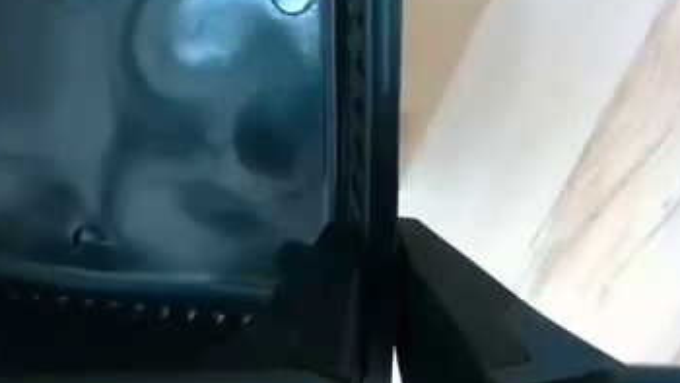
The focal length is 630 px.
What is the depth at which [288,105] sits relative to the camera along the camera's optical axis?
176mm

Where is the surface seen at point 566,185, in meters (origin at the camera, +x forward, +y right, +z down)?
(0.194, 0.068, -0.002)

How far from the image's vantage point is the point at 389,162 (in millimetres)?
90

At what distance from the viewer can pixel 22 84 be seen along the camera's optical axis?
0.612 feet

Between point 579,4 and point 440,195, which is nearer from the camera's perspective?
point 579,4

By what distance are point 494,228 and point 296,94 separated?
7.7 cm

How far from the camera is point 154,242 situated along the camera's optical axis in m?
0.197

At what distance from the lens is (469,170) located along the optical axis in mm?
198

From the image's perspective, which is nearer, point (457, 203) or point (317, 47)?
point (317, 47)

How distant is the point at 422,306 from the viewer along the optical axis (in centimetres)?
7.8

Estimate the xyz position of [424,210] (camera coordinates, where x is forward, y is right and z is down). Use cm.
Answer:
(20.5, 2.7, 0.6)

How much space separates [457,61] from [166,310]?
0.116 m

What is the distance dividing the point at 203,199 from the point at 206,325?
0.037 metres

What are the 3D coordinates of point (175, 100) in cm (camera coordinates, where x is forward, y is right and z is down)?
(18.1, -4.8, -2.7)

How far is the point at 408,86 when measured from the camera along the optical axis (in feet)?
0.637

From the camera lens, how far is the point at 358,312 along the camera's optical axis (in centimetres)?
8.1

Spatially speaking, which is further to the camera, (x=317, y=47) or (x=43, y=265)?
(x=43, y=265)

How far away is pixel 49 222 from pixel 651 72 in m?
0.188

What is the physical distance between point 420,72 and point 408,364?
0.124m

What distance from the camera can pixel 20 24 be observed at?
0.591 feet
